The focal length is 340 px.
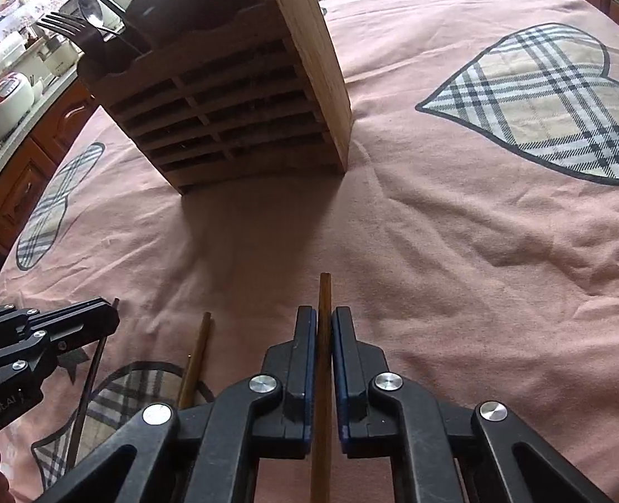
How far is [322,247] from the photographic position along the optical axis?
7.30 inches

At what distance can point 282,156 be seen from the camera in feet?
0.696

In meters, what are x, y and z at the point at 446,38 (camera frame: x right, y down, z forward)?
(0.130, -0.200, 0.260)

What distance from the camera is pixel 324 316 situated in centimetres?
12.4

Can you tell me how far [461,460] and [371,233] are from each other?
129mm

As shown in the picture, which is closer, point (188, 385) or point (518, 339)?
point (518, 339)

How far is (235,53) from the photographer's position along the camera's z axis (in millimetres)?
149

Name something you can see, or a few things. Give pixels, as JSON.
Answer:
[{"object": "chopstick", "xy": [322, 403]}]

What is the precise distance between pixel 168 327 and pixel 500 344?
0.178m

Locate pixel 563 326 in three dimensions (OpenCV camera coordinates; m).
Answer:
(0.106, 0.034, 0.113)

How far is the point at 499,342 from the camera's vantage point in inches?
4.83

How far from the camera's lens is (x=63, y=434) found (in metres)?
0.178

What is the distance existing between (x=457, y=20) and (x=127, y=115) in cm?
32.3

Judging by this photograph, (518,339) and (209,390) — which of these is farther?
(209,390)

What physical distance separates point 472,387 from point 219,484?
106mm

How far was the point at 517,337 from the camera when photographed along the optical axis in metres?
0.120

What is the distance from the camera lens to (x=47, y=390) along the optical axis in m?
0.203

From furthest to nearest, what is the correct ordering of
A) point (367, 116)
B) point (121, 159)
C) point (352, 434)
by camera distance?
point (121, 159), point (367, 116), point (352, 434)
